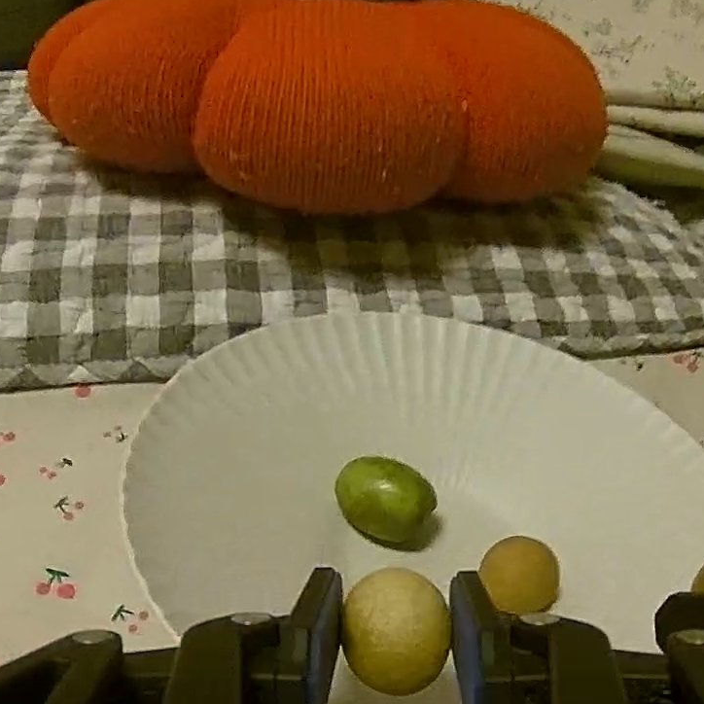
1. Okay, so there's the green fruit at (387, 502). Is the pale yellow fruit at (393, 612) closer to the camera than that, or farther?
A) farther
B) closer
B) closer
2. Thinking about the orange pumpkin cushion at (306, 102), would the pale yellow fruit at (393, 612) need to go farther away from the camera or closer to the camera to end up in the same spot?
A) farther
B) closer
A) farther
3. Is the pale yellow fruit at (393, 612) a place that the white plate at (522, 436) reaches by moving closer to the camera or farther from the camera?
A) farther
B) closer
B) closer
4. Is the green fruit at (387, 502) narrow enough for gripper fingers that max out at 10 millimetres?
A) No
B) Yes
A) No
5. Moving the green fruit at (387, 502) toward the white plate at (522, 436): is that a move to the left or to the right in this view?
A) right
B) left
A) right
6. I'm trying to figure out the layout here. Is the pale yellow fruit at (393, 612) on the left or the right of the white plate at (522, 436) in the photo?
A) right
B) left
B) left
